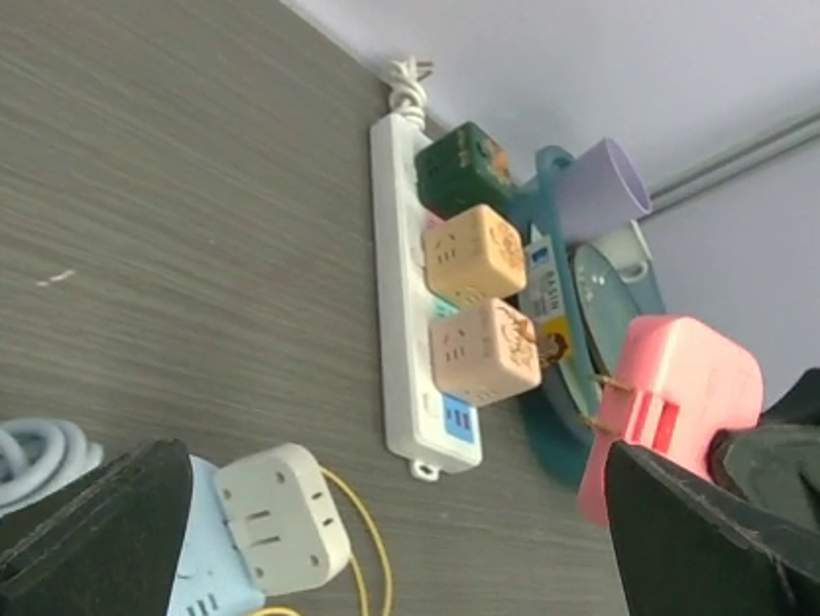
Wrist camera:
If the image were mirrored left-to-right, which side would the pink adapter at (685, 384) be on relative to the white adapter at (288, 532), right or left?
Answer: Left.
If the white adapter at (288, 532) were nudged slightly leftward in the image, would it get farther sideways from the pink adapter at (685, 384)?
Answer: Yes.
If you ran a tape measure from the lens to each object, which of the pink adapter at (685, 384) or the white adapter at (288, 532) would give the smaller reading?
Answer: The pink adapter.
